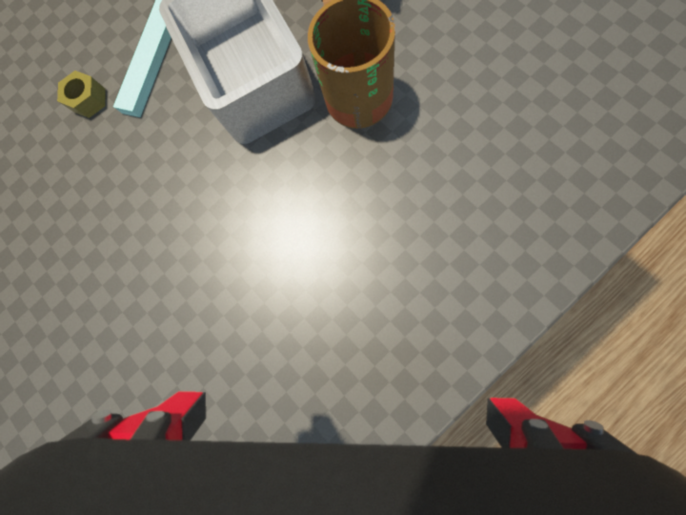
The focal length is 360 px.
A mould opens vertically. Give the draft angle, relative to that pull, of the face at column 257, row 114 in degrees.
0 degrees
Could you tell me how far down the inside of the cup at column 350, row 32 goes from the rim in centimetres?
5 centimeters
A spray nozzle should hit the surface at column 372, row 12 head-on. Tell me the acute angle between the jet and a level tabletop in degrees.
0 degrees
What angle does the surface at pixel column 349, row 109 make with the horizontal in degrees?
89 degrees
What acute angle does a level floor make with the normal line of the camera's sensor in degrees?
78 degrees
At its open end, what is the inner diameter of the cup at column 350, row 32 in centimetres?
4 centimeters
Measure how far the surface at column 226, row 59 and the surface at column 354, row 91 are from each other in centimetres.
11 centimeters
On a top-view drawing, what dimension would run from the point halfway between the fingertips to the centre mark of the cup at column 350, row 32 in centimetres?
18 centimeters
